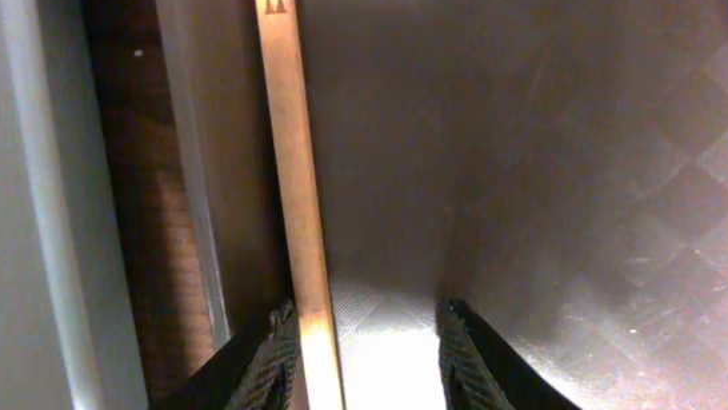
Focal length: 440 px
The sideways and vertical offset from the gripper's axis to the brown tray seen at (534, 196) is 3.6 centimeters to the right and 2.8 centimeters up.
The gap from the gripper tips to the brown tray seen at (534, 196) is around 4.6 centimeters.
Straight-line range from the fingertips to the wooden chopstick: 3.9 centimeters.
